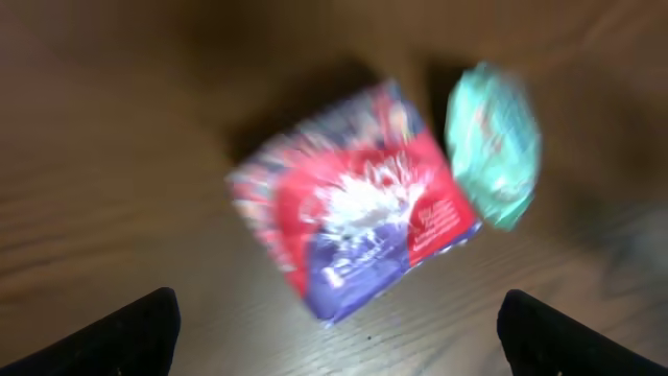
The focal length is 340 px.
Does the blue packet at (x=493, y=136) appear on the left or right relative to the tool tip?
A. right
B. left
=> A.
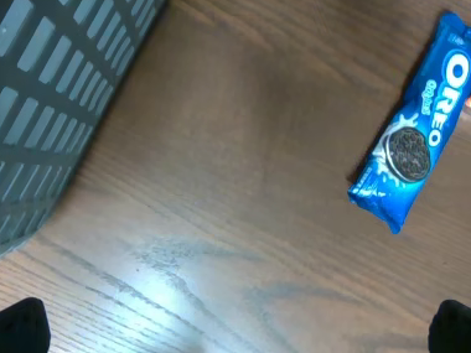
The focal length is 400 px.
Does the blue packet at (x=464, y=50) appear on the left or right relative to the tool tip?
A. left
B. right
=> B.
